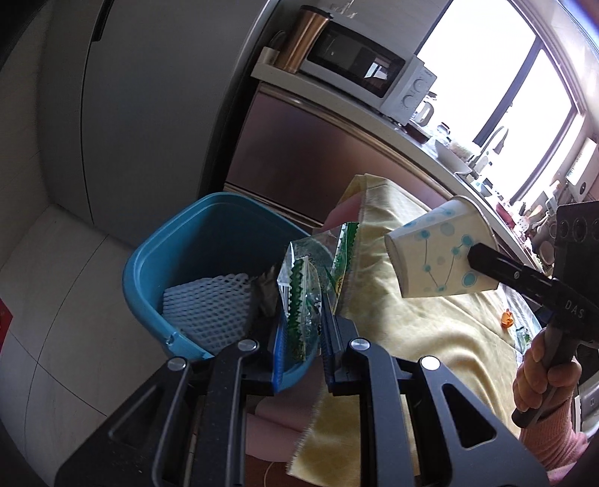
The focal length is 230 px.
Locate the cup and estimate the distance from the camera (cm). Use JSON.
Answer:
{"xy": [438, 255], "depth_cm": 13.5}

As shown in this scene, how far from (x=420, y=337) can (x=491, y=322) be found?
0.792 feet

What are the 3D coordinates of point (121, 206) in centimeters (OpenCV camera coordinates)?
(-62.1, -12.9, 62.5)

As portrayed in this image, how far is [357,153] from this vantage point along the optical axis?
56.0 centimetres

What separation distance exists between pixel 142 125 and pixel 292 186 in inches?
18.15

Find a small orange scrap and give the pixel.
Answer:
(507, 319)

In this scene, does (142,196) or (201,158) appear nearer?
(201,158)

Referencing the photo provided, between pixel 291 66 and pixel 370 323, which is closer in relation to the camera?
pixel 370 323

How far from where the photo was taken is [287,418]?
0.213m

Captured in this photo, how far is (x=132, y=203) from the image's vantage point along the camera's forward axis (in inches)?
24.11

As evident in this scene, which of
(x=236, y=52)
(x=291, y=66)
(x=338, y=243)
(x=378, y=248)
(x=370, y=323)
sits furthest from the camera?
(x=291, y=66)

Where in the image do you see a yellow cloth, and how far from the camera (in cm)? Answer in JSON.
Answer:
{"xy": [423, 322], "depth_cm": 19.3}

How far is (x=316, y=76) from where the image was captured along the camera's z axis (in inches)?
22.81

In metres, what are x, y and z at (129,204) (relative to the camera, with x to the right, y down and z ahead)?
(-0.572, -0.129, 0.618)

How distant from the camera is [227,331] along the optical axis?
259 millimetres

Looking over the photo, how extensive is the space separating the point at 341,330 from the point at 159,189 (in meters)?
0.677

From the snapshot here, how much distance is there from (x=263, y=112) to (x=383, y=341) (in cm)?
55.4

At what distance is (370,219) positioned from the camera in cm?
31.8

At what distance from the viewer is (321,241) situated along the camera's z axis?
13.2 cm

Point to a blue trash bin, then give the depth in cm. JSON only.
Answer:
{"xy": [149, 262], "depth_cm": 19.0}

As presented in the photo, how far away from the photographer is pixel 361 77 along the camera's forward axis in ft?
1.837
